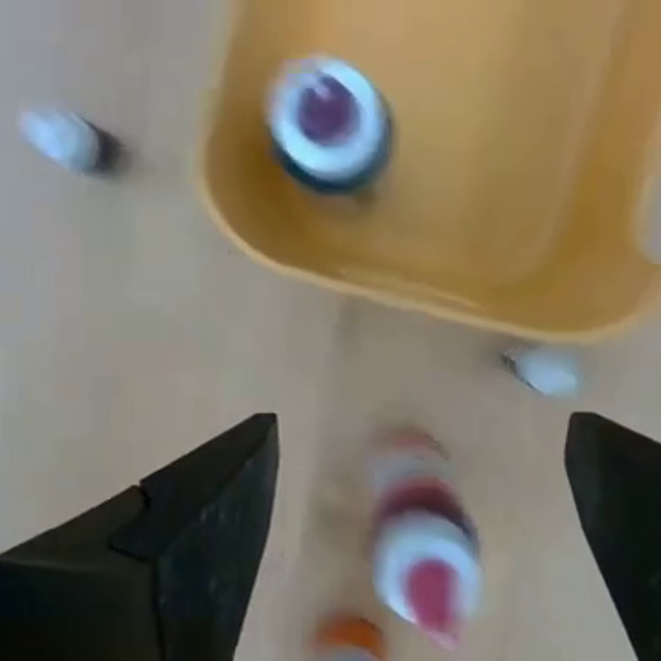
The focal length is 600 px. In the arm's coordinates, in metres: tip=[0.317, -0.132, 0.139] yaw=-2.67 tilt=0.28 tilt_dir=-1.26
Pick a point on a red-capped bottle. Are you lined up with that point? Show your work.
Red-capped bottle: at (419, 562)
Spot straight below the gripper: (359, 357)
Error right in the picture ≈ 0.011 m
Error up in the picture ≈ -0.047 m
Picture right, in the arm's axes = (cos(yaw), sin(yaw)) = (cos(-2.67), sin(-2.67)) = (-0.891, -0.454)
Picture up, in the arm's axes = (-sin(yaw), cos(yaw)) = (0.454, -0.891)
Move = error right × picture right + error up × picture up = 0.011 × (-0.891, -0.454) + (-0.047) × (0.454, -0.891) = (-0.031, 0.037) m
Goal = tip + move = (0.317, -0.132) + (-0.031, 0.037) = (0.286, -0.095) m
Distance to move = √((-0.031)² + 0.037²) = 0.048 m
Lined up (within 0.02 m)? 0.048 ≥ 0.02, so no
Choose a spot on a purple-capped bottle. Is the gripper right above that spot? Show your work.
Purple-capped bottle: at (327, 120)
Spot straight below the gripper: (359, 357)
Error right in the picture ≈ -0.014 m
Error up in the picture ≈ 0.071 m
Picture right, in the arm's axes = (cos(yaw), sin(yaw)) = (cos(-2.67), sin(-2.67)) = (-0.891, -0.454)
Picture up, in the arm's axes = (-sin(yaw), cos(yaw)) = (0.454, -0.891)
Move = error right × picture right + error up × picture up = -0.014 × (-0.891, -0.454) + 0.071 × (0.454, -0.891) = (0.045, -0.057) m
Goal = tip + move = (0.317, -0.132) + (0.045, -0.057) = (0.362, -0.189) m
Distance to move = √(0.045² + (-0.057)²) = 0.073 m
Lined up (within 0.02 m)? 0.073 ≥ 0.02, so no
